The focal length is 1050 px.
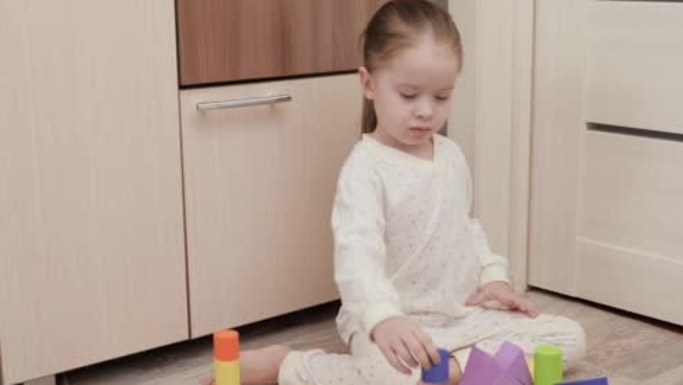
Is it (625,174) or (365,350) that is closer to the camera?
(365,350)

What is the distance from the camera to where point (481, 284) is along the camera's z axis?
1.60m

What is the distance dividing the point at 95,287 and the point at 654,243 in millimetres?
906

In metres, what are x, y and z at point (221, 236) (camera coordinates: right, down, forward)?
(-0.18, 0.07, 1.57)

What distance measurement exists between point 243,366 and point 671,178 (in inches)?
29.5

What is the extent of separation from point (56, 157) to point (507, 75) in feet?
2.72

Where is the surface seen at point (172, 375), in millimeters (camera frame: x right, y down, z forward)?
(-249, 270, 1543)

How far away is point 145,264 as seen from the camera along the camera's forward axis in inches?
58.8

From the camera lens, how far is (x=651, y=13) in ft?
5.47

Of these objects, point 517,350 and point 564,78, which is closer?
point 517,350

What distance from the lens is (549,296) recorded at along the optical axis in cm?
190

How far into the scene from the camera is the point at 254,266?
5.32ft

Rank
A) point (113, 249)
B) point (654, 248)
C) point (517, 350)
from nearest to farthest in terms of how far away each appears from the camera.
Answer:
1. point (517, 350)
2. point (113, 249)
3. point (654, 248)

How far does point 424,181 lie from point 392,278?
0.49 feet

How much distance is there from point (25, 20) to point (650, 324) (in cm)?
110

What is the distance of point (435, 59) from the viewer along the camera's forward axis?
1410mm

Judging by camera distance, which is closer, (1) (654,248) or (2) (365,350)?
(2) (365,350)

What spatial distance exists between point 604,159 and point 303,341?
1.96 feet

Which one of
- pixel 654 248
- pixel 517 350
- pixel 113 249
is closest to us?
pixel 517 350

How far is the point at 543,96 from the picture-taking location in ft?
6.07

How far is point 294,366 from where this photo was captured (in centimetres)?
147

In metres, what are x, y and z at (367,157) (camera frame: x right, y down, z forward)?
(0.04, -0.05, 1.49)

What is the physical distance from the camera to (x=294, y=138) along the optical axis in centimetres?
163
